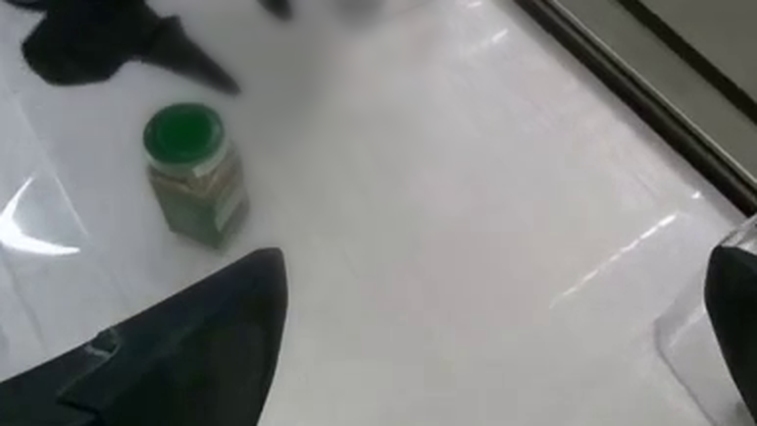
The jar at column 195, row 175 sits 12.3in from the gripper's fingertips.
